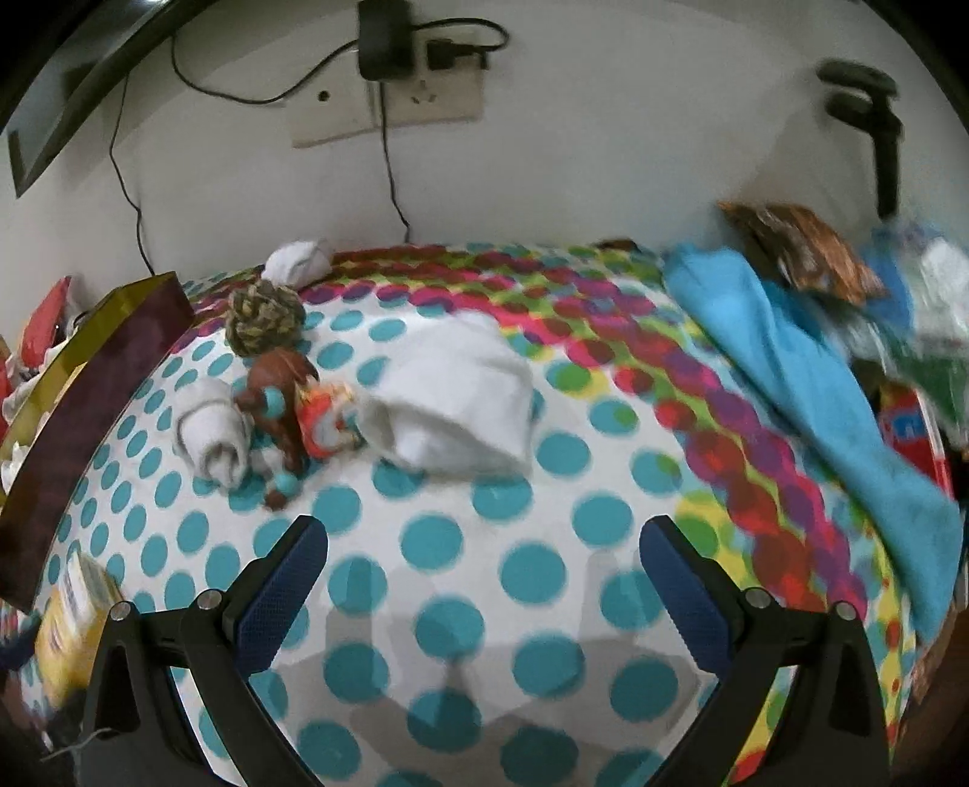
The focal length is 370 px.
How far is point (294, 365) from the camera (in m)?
0.15
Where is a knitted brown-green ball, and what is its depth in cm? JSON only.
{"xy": [267, 315], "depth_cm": 18.8}
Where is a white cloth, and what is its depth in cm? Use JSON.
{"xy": [449, 405], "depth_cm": 12.8}
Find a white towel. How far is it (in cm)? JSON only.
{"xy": [301, 263], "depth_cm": 25.3}
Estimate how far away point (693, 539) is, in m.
0.13
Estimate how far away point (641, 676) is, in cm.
9.6
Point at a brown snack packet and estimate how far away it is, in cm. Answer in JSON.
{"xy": [779, 236], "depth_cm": 18.7}
